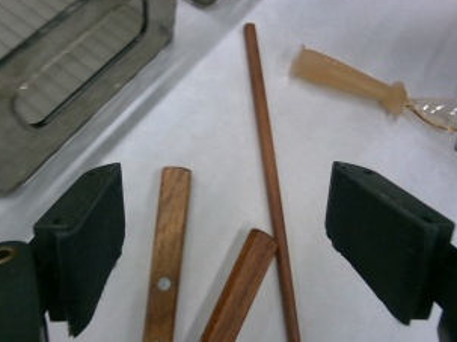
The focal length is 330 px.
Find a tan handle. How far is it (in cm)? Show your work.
Position in the image: (317, 67)
Edges: (296, 59), (406, 102)
Span in the image = √((406 - 296)² + (102 - 59)²) = 118 px
Actual span ≈ 7.9 cm
Distance from the camera = focal length × actual span / span in the image = 330 × 7.9 / 118 = 22.1 cm
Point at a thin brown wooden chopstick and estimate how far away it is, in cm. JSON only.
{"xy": [263, 122], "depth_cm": 20.4}
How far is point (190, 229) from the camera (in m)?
0.177
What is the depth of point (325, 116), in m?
0.216
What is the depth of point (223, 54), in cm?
22.5
